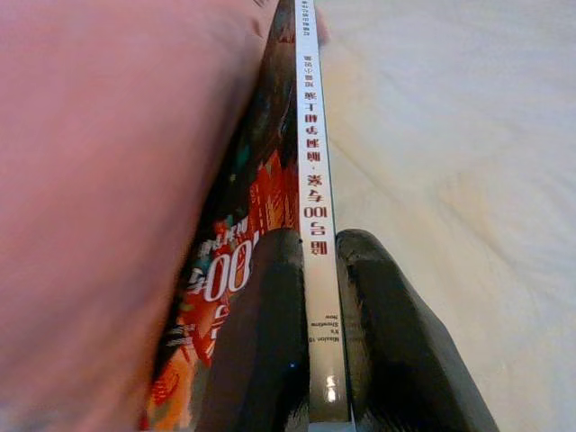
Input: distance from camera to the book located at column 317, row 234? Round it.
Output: 4in
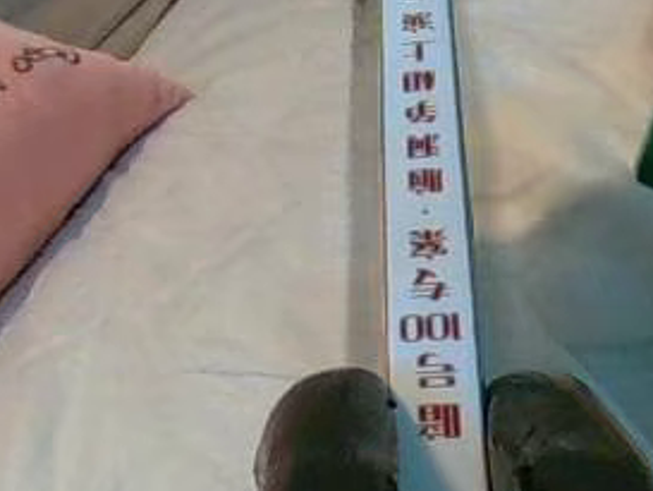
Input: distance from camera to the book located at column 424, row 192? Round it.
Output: 5in
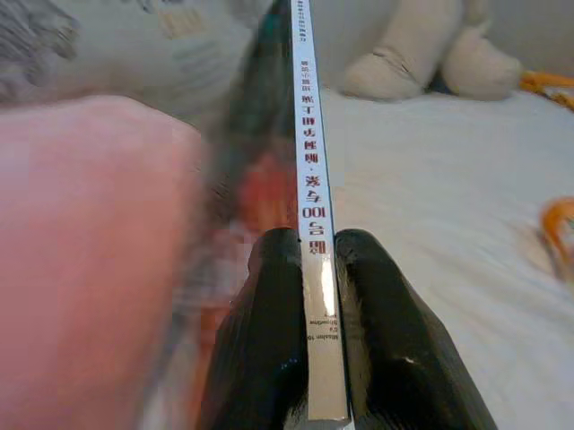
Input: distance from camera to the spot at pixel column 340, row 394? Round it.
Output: 3in
